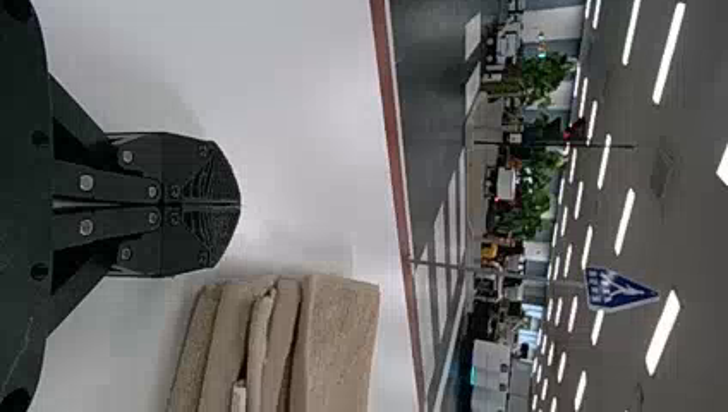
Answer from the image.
Find the towel. Give the pixel, then the depth in centimetres. -> x=335, y=342, 30.4 centimeters
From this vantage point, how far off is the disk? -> Not found
Report the point-to-point distance between the spot at x=67, y=31 and the spot at x=339, y=19. -> About 22.3 centimeters
